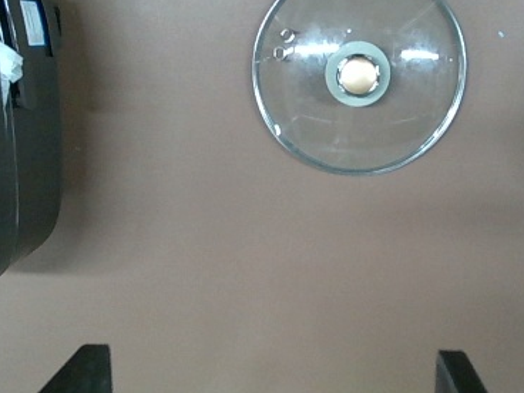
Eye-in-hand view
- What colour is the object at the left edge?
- It is black or very dark grey.
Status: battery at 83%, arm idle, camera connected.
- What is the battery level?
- 83%
- Say the depth of the lid seen at <360, 66>. Report lengths in centimeters. No need to be exact. Return JSON.
- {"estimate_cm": 57}
- What planar nudge makes the fingers point straight at the lid seen at <360, 66>, in centimeters? No need to be exact. Return JSON. Count left and down as positive.
- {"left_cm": -6, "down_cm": -13}
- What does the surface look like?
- It is a plain, smooth, brownish-beige surface.
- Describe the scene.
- A round, clear glass lid with a knob in the middle lies at the top right of a plain brownish surface. A dark object with a pale label is partly visible at the left edge. The two dark tips of the gripper show at the bottom.
